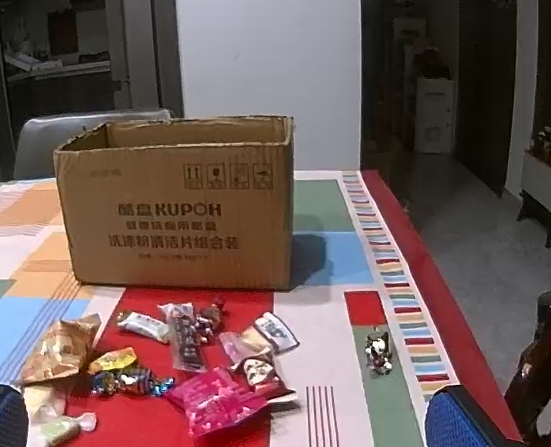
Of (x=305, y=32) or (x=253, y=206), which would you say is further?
(x=305, y=32)

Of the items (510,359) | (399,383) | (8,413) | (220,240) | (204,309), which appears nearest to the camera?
(8,413)

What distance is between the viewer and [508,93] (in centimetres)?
261.0

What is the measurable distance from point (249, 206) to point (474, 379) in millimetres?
249

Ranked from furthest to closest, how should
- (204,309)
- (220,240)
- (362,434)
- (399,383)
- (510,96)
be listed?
(510,96) > (220,240) > (204,309) > (399,383) > (362,434)

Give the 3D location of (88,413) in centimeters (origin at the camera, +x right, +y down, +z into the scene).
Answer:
(-13.4, 13.8, 31.6)

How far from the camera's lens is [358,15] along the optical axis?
1.453 m

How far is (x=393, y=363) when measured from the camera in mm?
380

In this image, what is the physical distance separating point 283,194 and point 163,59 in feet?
4.074

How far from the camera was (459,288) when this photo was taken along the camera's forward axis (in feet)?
6.079

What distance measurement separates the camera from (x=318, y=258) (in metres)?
0.555

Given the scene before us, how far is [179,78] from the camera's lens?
5.051 feet

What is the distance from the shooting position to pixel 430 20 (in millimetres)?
3566

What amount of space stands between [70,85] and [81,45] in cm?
53.8

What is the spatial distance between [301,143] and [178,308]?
1.261 meters

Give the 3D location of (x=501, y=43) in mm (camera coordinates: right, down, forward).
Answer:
(1412, -1106, 2633)

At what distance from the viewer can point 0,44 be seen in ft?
5.137

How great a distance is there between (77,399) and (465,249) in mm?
2114

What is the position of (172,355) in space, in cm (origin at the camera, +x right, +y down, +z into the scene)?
(-8.1, 10.6, 37.4)

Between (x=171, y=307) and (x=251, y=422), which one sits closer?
(x=251, y=422)

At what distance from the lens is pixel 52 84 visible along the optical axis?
11.232 feet

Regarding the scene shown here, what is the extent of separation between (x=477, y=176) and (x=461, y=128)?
472 millimetres

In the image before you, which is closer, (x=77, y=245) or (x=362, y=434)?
(x=362, y=434)
